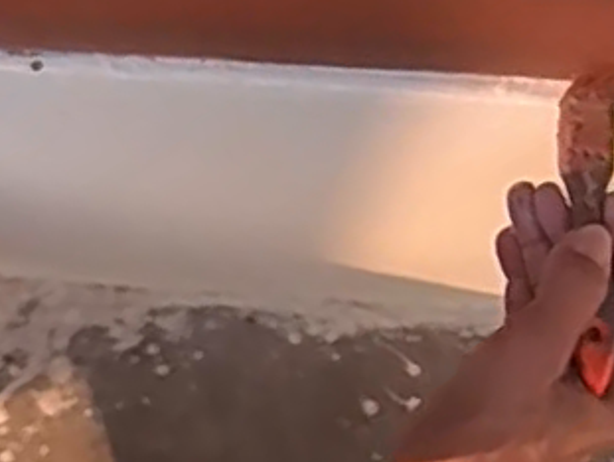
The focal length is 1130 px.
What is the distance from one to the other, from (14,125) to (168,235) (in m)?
0.157

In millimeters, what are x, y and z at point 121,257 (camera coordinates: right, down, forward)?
(-122, 17, 747)

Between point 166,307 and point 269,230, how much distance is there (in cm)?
13.0

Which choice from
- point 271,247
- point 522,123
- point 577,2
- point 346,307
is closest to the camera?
point 577,2

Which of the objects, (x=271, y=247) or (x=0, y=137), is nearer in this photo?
(x=0, y=137)

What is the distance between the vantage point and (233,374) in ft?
2.509

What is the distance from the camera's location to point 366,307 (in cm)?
78.0

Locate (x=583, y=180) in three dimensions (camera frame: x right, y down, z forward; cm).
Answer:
(11.6, -2.1, 47.1)

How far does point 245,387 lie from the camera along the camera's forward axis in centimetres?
76.2

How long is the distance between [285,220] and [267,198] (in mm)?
29

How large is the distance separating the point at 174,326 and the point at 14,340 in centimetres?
10.8

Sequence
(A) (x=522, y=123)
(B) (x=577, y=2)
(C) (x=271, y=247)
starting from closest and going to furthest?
(B) (x=577, y=2) < (A) (x=522, y=123) < (C) (x=271, y=247)

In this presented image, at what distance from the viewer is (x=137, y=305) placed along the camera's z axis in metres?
0.777

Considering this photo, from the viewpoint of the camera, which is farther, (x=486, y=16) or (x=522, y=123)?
(x=522, y=123)

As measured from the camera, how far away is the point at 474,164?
1.926 ft

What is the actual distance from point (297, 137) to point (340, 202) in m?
0.084

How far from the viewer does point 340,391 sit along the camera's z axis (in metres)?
0.765

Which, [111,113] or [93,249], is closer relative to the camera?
[111,113]

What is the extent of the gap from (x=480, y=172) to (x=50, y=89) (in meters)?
0.224

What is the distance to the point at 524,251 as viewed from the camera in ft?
1.611

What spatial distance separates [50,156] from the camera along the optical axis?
1.987ft

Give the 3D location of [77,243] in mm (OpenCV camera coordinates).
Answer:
(-148, 8, 734)

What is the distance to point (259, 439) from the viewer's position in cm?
75.3
